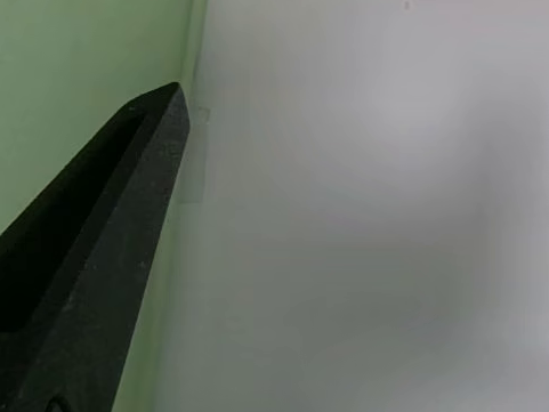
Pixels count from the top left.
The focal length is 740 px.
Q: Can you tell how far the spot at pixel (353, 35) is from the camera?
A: 244 millimetres
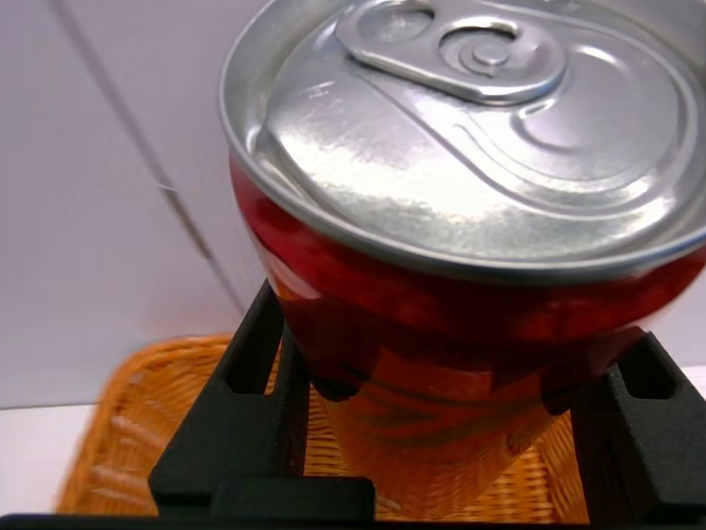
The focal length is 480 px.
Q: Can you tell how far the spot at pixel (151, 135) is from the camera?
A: 202 millimetres
